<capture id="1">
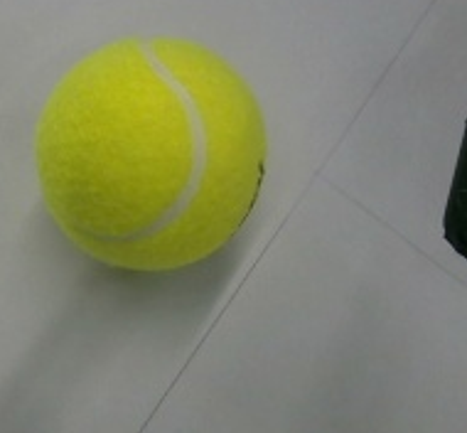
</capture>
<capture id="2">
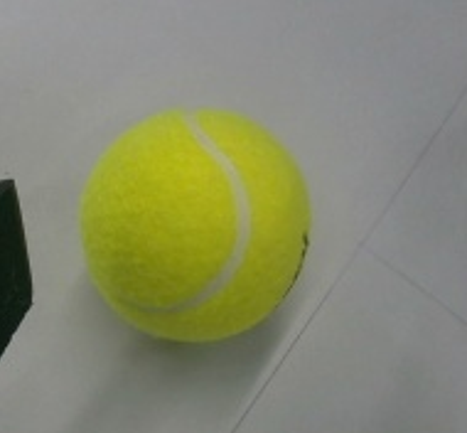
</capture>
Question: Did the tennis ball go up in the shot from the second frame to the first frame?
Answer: Yes.

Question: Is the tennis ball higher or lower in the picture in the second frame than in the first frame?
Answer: Lower.

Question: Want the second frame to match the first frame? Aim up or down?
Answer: Down.

